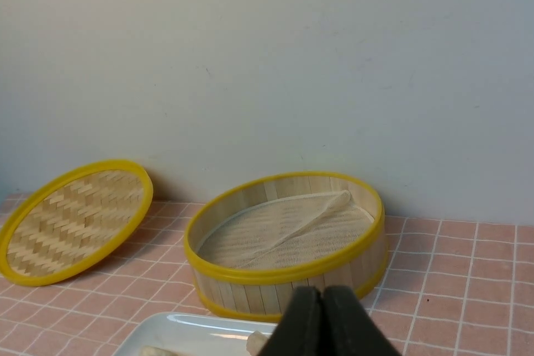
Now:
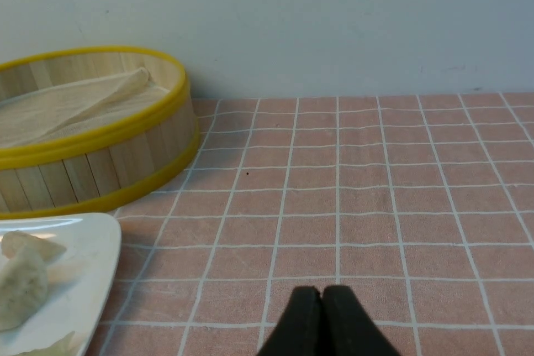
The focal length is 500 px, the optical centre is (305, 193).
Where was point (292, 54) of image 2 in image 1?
[475, 186]
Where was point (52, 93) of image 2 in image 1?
[277, 205]
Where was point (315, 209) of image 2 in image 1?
[487, 348]
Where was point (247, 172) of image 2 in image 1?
[427, 299]
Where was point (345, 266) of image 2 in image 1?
out of view
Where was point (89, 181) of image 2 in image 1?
hidden
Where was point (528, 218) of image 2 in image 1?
out of view
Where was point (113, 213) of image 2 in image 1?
hidden
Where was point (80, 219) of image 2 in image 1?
hidden
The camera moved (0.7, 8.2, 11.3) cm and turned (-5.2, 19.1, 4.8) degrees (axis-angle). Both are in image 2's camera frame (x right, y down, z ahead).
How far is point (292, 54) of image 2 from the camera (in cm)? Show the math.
Match in image 1: (475, 186)
Lens distortion: small
Corrected for the turn = (475, 186) rotated by (5.2, -19.1, -4.8) degrees = (300, 135)
Shift in y = 135 - 54 = 81 px
Pixels from centre = 135 - 193 = -58 px
Depth = (focal length * move down - pixels from centre * move ahead) / shift = (500 * 8.2 - (-58) * 11.3) / 81 = (4100 - (-655.4)) / 81 = 4755.4 / 81 = 58.7 cm
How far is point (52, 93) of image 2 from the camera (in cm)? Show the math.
Match in image 1: (277, 205)
Lens distortion: small
Corrected for the turn = (277, 205) rotated by (5.2, -19.1, -4.8) degrees = (99, 168)
Shift in y = 168 - 93 = 75 px
Pixels from centre = 168 - 193 = -25 px
Depth = (focal length * move down - pixels from centre * move ahead) / shift = (500 * 8.2 - (-25) * 11.3) / 75 = (4100 - (-282.5)) / 75 = 4382.5 / 75 = 58.4 cm
